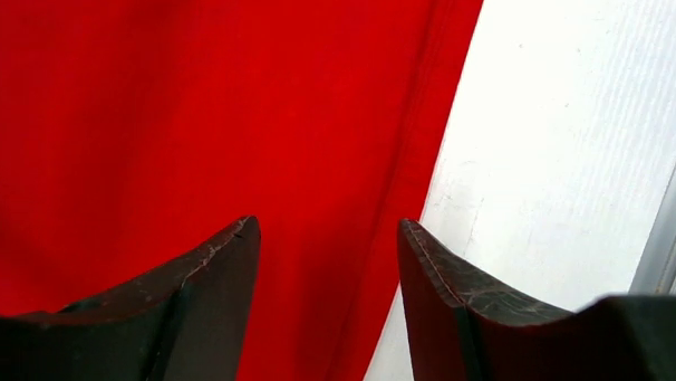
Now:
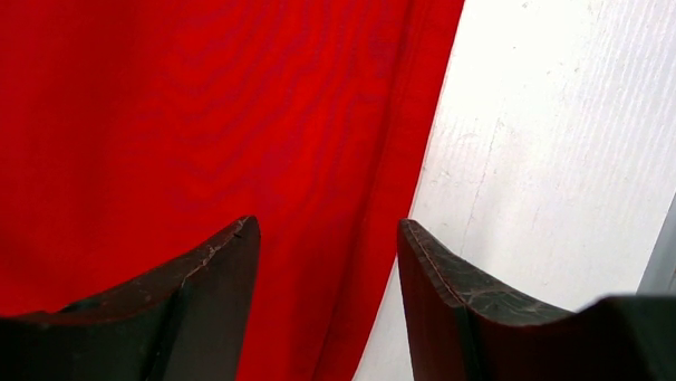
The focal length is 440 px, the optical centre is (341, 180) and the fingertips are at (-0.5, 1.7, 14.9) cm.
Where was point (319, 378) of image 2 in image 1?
out of view
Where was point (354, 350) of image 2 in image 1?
[361, 362]
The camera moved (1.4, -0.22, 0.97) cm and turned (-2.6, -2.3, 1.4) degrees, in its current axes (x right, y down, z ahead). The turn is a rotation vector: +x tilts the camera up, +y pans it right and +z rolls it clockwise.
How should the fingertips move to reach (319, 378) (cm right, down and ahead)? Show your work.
Same point in image 1: out of view, so can't triangulate
Depth ≈ 20.2 cm
Right of the camera = (x - centre x) · depth / focal length = (319 - 341) · 20.2 / 440 = -1.0 cm
Down from the camera = (y - centre y) · depth / focal length = (378 - 180) · 20.2 / 440 = 9.1 cm
Offset = (right, down, depth) - fingertips = (-1.0, 9.1, 20.2) - (-0.5, 1.7, 14.9) = (-0.5, 7.4, 5.3) cm
If I closed now, would that point be between the fingertips? no
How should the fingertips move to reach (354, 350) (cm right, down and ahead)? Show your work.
Same point in image 1: (361, 362)
Lens distortion: small
With the camera's turn undone = (361, 362) rotated by (2.6, 2.3, -1.4) degrees = (382, 339)
Disparity in x = 382 - 354 = 28 px
Pixels from centre = 382 - 341 = 41 px
Depth = (focal length · move right - pixels from centre · move ahead) / disparity = (440 · 1.4 - 41 · 0.97) / 28 = (616 - 39.77) / 28 = 576.23 / 28 = 20.6 cm
Right of the camera = (x - centre x) · depth / focal length = (354 - 341) · 20.6 / 440 = 0.6 cm
Down from the camera = (y - centre y) · depth / focal length = (350 - 180) · 20.6 / 440 = 8.0 cm
Offset = (right, down, depth) - fingertips = (0.6, 8.0, 20.6) - (-0.5, 1.7, 14.9) = (1.1, 6.3, 5.7) cm
If I closed now, would that point be between the fingertips? no
